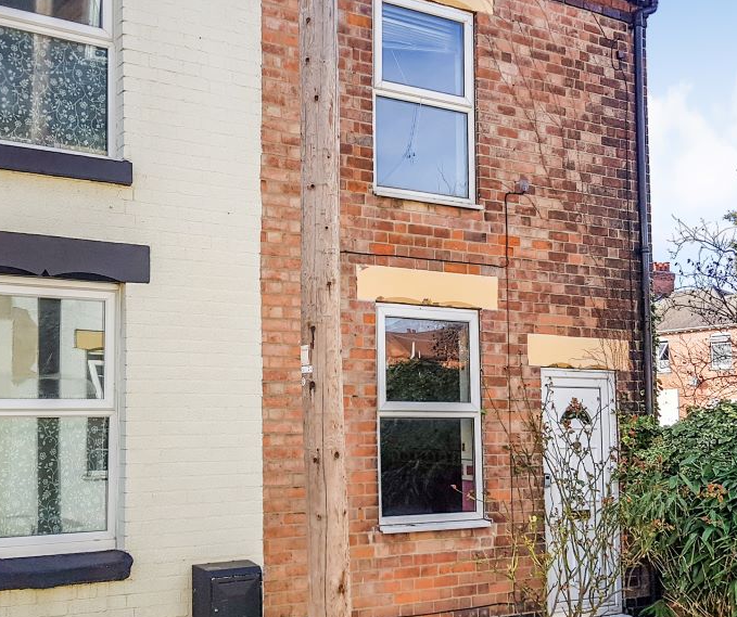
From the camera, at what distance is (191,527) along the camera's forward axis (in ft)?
23.0

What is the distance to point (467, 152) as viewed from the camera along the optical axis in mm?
8881

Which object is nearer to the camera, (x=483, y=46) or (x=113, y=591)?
(x=113, y=591)

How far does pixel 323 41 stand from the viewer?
5.43m

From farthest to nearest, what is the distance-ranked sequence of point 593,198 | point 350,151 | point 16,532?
point 593,198 → point 350,151 → point 16,532

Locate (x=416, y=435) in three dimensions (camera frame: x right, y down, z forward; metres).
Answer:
(0.38, 1.02, 8.36)

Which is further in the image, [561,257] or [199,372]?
[561,257]

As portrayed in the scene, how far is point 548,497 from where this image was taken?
898cm

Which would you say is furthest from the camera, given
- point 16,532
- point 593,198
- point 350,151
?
point 593,198

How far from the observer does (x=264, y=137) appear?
7.61 m

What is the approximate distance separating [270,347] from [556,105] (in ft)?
12.4

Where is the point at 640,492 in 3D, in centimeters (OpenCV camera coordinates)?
(211, 143, 807)

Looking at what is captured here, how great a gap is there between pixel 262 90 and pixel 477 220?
2.24 meters

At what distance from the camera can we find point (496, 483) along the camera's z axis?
866 centimetres

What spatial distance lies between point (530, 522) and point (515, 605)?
86 centimetres

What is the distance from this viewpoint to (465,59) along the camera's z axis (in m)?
8.94

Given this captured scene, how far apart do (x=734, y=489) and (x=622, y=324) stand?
2.85 meters

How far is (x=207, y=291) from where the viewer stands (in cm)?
724

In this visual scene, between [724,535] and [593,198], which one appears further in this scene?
[593,198]

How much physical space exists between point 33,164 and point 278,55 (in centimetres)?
213

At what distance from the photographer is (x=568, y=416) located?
931 cm

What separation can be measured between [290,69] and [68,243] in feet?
7.38

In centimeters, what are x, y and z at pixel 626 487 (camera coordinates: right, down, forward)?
(217, 150, 876)
